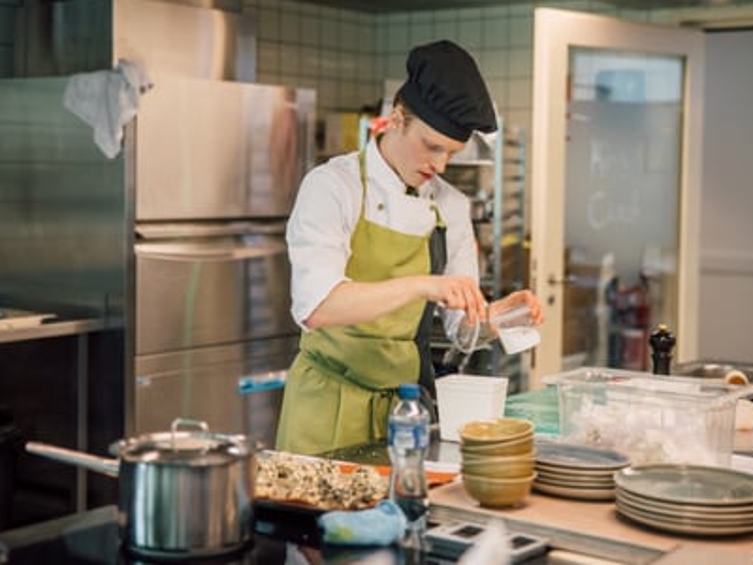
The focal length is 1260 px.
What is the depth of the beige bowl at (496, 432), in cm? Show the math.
Endpoints: (459, 435), (533, 425)
Physical span ≈ 12.9 cm
Apparent span = √((533 − 459)² + (435 − 425)²) = 75 px
Distance from the camera = focal length × physical span / apparent span = 1260 × 12.9 / 75 = 216.7 cm
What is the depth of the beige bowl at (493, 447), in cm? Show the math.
Endpoints: (460, 450), (534, 445)
Physical span ≈ 12.7 cm
Apparent span = √((534 − 460)² + (450 − 445)²) = 74 px
Distance from the camera = focal length × physical span / apparent span = 1260 × 12.7 / 74 = 216.2 cm
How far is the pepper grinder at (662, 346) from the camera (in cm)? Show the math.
Endpoints: (662, 324), (662, 374)
Physical span ≈ 12.8 cm
Apparent span = 374 − 324 = 50 px
Distance from the camera = focal length × physical span / apparent span = 1260 × 12.8 / 50 = 322.6 cm
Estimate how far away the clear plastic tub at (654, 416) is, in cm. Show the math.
Endpoints: (547, 377), (749, 397)
Physical span ≈ 38.4 cm
Apparent span = √((749 − 547)² + (397 − 377)²) = 203 px
Distance from the camera = focal length × physical span / apparent span = 1260 × 38.4 / 203 = 238.3 cm
